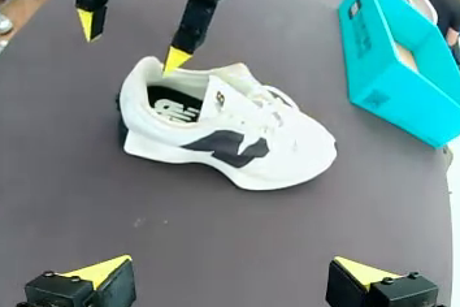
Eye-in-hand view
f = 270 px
the white sneaker at 218,119 width, estimated (centimeters):
12.6
distance the black insole at 181,108 to the white sneaker at 218,119 (centimeters):
7.7
